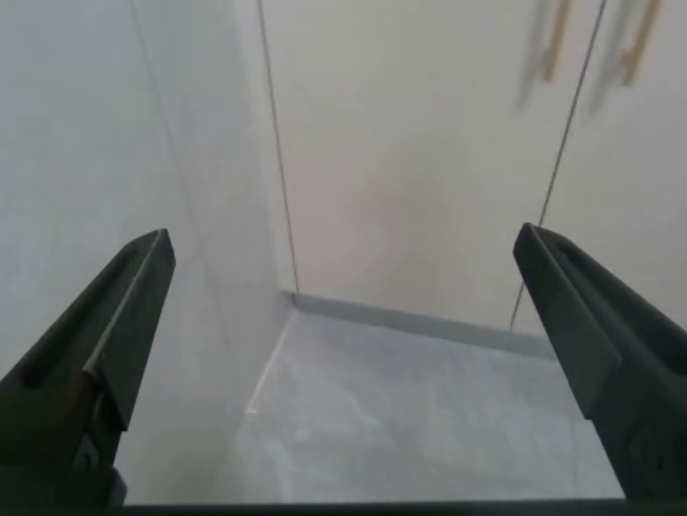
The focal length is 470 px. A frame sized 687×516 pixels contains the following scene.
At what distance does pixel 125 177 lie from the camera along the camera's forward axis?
46.8cm

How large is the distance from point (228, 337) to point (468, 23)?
0.54 meters

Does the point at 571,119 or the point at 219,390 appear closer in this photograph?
the point at 571,119

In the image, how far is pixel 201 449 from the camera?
2.246ft

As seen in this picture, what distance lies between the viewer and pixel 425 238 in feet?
2.50

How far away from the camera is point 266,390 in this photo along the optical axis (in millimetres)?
865

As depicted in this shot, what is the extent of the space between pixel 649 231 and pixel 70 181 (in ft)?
2.31

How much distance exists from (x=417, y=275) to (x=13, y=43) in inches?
25.06

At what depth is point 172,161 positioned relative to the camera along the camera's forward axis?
0.54 metres

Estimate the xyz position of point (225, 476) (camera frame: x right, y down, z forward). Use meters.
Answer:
(-0.192, 0.354, 0.738)

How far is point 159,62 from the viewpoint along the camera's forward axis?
19.52 inches

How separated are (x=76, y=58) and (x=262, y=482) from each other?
64.0 centimetres

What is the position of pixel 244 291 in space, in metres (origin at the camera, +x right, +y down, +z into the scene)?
(-0.164, 0.056, 0.754)

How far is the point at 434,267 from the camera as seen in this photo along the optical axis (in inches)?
31.29

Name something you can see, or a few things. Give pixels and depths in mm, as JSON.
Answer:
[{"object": "floor", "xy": [400, 416], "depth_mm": 825}]

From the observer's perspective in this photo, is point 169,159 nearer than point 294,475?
Yes

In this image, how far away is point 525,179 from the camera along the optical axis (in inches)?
25.81
